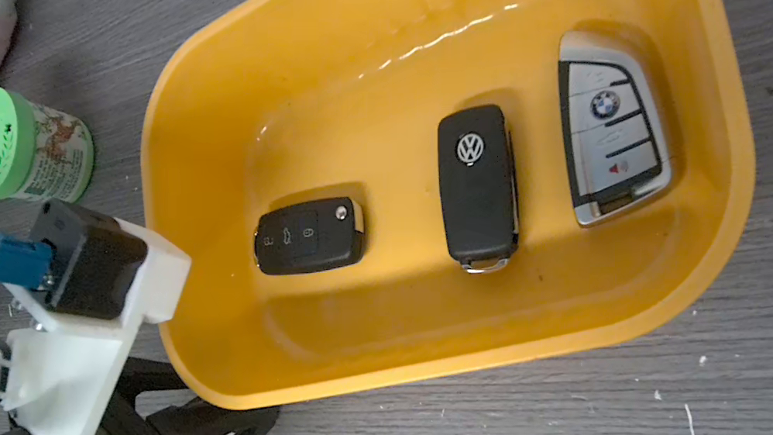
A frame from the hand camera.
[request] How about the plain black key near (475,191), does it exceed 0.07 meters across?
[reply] Nope
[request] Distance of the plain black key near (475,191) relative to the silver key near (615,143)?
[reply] Approximately 0.059 meters.
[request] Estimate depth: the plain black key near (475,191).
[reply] Approximately 0.229 meters.
